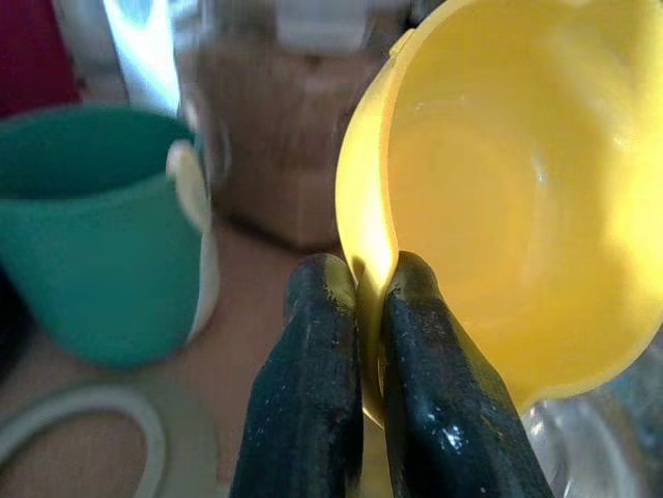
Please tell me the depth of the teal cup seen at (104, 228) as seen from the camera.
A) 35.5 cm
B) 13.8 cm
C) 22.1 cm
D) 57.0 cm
B
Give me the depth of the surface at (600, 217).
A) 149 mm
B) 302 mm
A
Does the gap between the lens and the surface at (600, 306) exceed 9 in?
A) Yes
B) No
B
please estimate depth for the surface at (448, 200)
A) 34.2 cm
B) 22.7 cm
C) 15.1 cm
C
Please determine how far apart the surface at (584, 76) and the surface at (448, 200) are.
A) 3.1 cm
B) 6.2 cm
B
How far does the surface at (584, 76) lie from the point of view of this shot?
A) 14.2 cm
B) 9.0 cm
A
